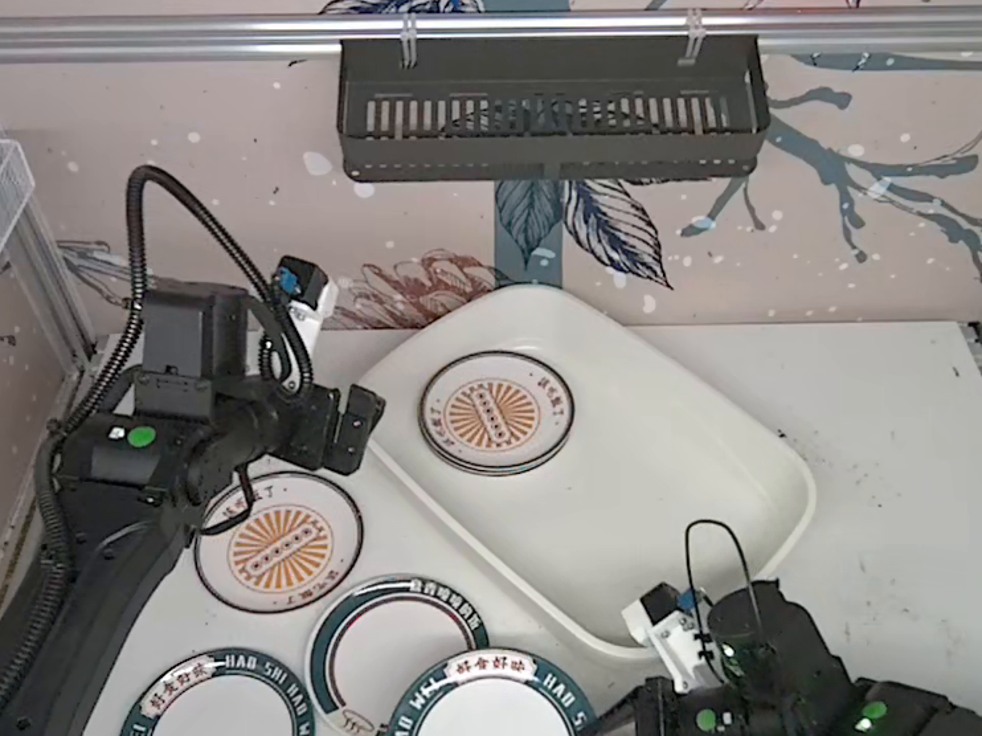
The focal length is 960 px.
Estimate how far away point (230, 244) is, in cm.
66.6
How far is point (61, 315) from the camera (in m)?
1.22
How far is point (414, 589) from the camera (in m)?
0.99
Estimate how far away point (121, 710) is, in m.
0.92
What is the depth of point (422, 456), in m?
1.11
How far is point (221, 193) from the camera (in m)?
1.12
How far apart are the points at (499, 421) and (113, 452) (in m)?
0.62
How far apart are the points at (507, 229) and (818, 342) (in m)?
0.43
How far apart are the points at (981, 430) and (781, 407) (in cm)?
23.4
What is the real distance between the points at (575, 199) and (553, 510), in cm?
36.7
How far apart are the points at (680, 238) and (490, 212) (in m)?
0.24
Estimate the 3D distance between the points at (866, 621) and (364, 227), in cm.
70.8
